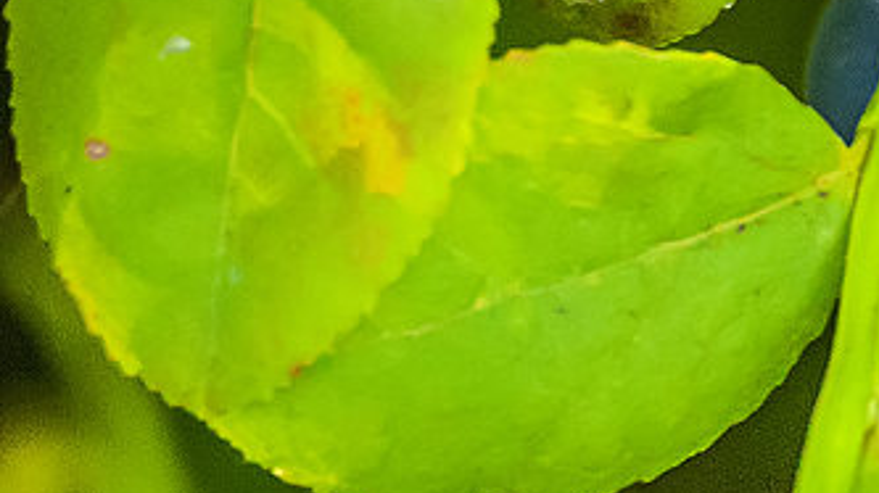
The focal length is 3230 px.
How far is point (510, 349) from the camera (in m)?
0.070
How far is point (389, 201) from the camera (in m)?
0.067
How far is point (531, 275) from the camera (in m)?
0.070
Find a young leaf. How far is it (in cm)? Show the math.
Pixel: (582, 291)
Edge pixels: (312, 486), (814, 117)
Size in the image = √((814 - 312)² + (486 - 117)²) = 623 px
Actual size ≈ 1.4 cm
Depth = focal length × actual size / size in the image = 3230 × 1.4 / 623 = 7.3 cm
